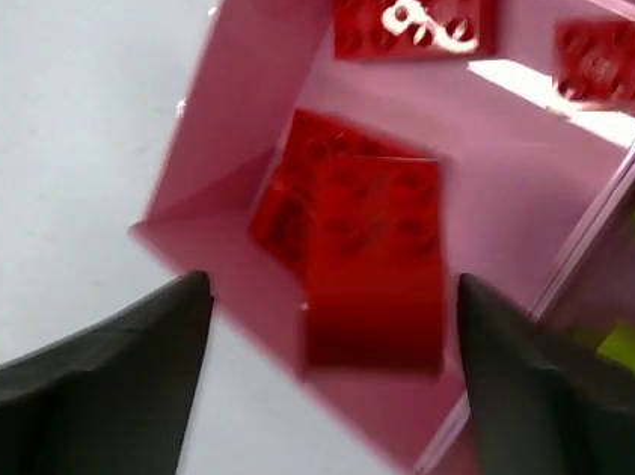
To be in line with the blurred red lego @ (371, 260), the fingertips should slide one centimetre right.
